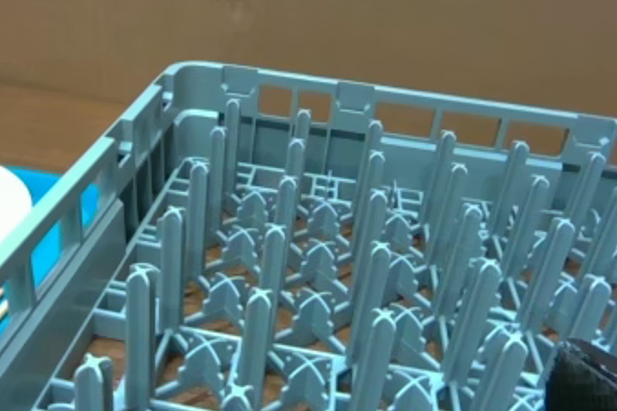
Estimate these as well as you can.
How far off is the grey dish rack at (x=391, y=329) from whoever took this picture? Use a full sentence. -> The camera is separated from the grey dish rack by 23.7 cm.
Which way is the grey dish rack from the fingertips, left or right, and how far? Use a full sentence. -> The TCP must translate sideways to align with the grey dish rack, by 5.1 cm right.
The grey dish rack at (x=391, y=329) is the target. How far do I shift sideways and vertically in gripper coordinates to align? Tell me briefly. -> Go 5.1 cm right and 9.2 cm down.
